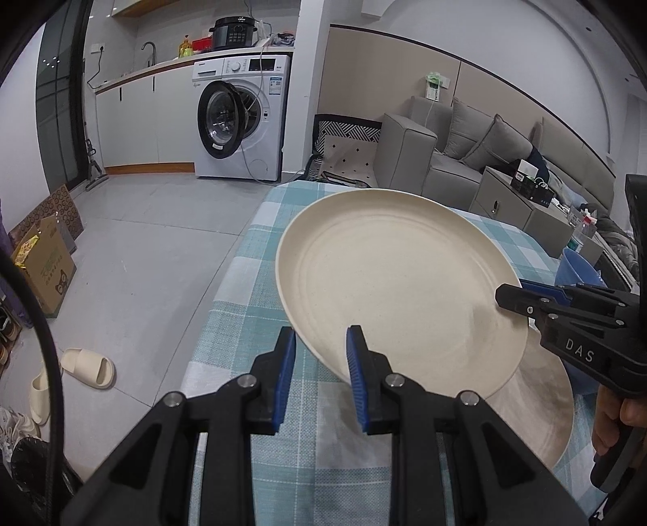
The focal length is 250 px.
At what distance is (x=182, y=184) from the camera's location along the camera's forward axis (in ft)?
4.74

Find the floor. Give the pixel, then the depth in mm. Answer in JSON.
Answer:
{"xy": [153, 226], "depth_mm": 1067}

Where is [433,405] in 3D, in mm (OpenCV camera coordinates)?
(37, 45, 67)

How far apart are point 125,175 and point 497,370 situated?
2.48 meters

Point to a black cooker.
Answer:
[234,32]

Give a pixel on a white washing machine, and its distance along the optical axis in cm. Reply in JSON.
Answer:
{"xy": [242, 117], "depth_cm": 105.6}

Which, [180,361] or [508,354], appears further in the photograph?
[180,361]

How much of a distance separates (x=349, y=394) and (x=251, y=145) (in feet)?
4.99

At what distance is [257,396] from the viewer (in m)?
0.07

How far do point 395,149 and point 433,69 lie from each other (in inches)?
38.19

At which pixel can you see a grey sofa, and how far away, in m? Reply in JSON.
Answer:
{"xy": [450, 177], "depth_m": 1.156}

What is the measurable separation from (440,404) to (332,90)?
2.05m

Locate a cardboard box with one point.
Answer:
(46,266)

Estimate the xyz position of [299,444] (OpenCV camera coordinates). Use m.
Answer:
(-0.016, 0.130, 0.149)

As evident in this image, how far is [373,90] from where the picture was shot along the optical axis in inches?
59.33

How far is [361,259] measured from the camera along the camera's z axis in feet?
0.62

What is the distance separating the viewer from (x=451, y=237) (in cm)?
21.0

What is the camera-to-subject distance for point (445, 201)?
4.149 ft

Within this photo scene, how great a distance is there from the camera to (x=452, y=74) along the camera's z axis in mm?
1283

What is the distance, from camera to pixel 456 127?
4.457ft

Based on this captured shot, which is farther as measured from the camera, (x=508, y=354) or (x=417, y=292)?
(x=417, y=292)

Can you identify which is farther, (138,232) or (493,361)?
(138,232)
